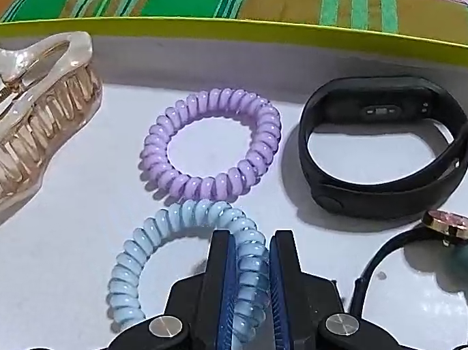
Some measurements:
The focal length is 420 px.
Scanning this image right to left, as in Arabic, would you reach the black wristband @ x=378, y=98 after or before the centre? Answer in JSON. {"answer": "before"}
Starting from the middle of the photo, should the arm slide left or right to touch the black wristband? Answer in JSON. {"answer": "right"}
